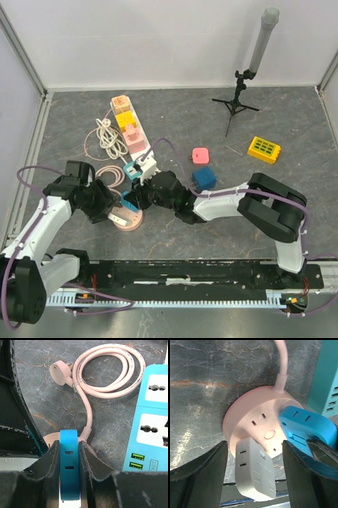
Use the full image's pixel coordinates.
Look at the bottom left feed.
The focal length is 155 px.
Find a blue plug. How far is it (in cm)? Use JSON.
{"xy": [68, 465], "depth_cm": 12.4}
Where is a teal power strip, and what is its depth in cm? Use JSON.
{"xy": [158, 418], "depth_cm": 16.3}
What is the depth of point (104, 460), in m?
0.20
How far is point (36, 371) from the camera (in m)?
0.30
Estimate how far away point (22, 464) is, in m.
0.22
